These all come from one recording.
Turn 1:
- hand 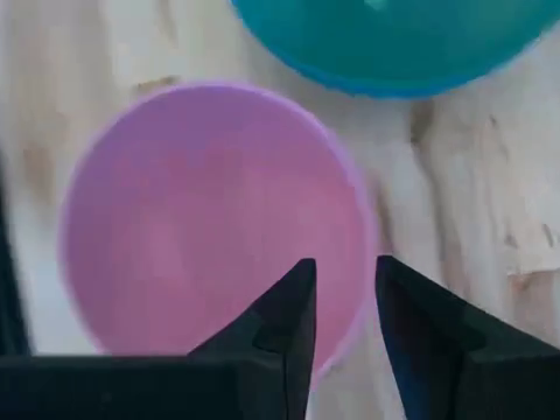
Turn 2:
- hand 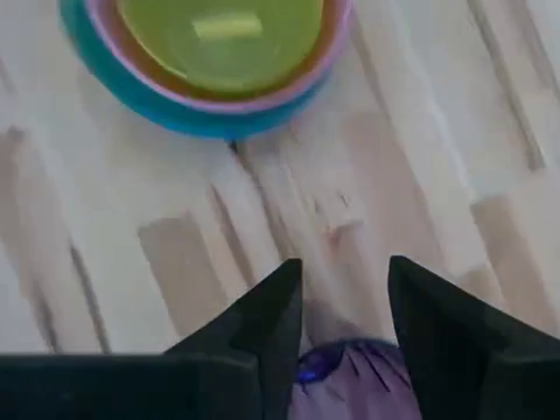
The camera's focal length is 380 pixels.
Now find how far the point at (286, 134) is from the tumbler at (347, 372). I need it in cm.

19.9

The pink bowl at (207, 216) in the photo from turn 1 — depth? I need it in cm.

23.5

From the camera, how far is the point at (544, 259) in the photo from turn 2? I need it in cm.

31.8

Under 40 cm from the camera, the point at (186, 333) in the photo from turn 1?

yep

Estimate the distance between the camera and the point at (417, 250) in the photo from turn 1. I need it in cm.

22.3

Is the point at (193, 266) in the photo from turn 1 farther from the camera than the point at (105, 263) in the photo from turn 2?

nope

